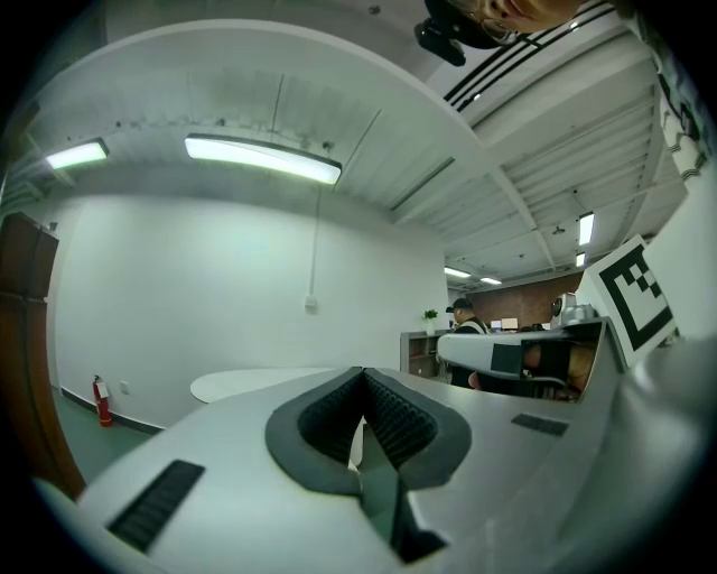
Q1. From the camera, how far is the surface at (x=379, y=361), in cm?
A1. approximately 160.2 centimetres

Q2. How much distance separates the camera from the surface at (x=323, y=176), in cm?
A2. approximately 109.3 centimetres

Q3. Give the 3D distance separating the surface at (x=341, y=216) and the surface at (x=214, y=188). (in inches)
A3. approximately 49.6 inches

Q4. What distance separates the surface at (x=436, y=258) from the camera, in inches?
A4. approximately 90.6 inches

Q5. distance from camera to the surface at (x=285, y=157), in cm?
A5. approximately 89.7 centimetres

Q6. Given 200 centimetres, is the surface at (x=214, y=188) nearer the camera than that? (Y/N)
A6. Y

